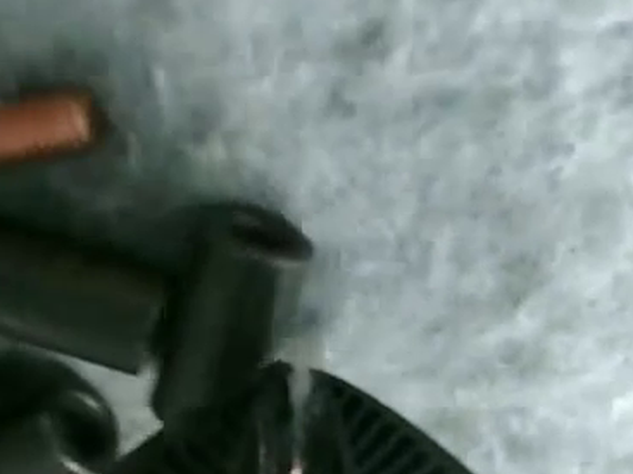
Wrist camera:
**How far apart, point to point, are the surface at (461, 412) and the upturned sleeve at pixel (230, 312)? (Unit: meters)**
Around 0.046 m.

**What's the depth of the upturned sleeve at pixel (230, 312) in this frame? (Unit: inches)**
Around 4.6 in.

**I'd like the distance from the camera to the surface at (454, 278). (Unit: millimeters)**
Around 122 mm.

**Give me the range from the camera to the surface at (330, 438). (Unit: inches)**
Around 4.3 in.

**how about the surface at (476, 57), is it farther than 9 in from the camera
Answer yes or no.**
No.

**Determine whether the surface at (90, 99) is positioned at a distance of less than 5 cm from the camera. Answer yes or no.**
No.

